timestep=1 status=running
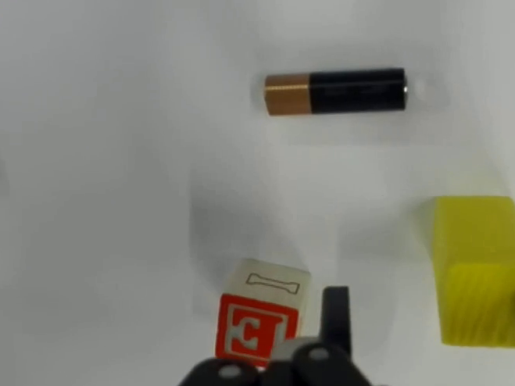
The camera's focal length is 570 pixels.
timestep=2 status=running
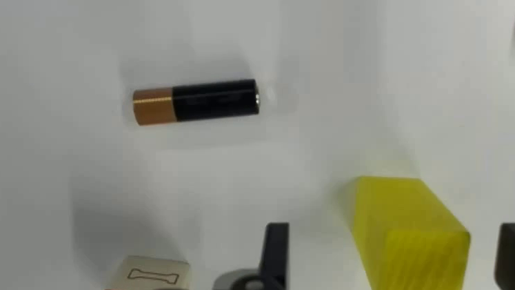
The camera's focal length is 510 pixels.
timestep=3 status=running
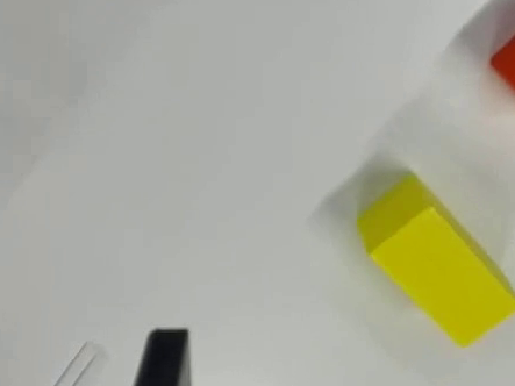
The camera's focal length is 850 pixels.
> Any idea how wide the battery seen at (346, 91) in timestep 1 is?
1.3 cm
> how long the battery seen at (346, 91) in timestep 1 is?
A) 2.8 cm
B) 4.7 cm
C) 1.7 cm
B
